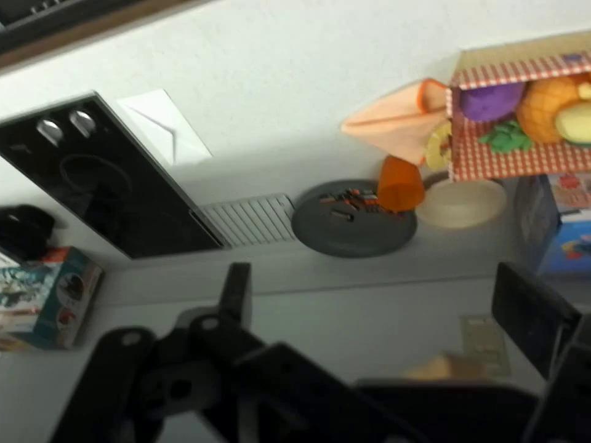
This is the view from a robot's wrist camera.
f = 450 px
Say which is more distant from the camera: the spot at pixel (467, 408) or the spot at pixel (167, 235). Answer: spot at pixel (167, 235)
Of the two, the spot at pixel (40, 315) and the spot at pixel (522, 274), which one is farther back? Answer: spot at pixel (40, 315)
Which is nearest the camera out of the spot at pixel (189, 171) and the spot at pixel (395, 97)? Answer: spot at pixel (395, 97)
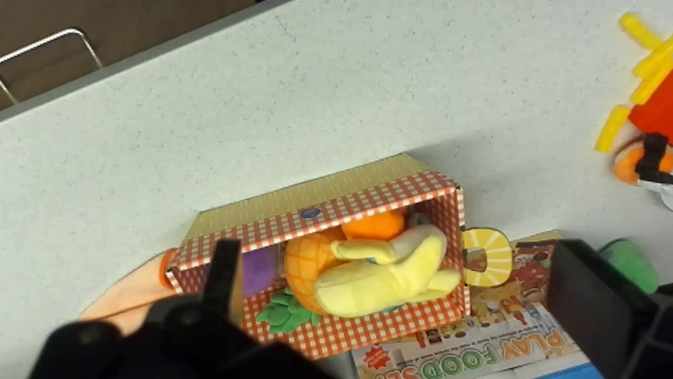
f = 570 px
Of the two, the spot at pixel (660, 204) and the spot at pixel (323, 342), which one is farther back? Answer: spot at pixel (660, 204)
